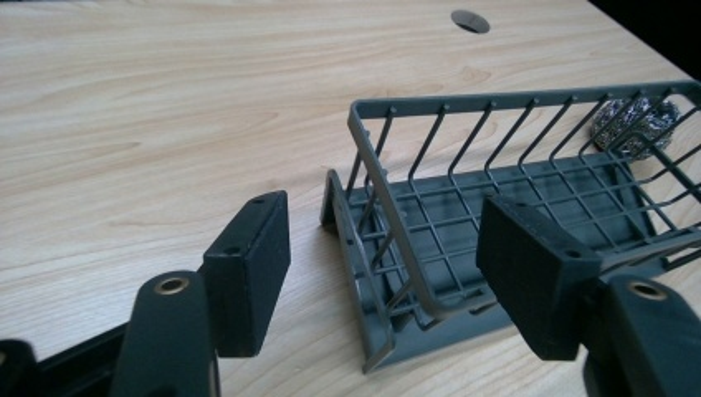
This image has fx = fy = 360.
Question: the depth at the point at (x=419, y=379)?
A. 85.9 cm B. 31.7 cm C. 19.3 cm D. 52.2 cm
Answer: C. 19.3 cm

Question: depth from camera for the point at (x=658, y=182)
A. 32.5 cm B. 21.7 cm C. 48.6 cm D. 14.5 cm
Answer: A. 32.5 cm

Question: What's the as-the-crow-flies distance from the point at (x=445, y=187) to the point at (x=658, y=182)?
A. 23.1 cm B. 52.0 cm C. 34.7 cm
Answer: A. 23.1 cm

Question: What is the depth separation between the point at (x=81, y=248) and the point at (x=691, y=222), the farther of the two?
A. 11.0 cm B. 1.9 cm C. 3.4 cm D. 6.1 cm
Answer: A. 11.0 cm

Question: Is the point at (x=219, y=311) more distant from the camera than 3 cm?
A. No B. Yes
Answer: B. Yes

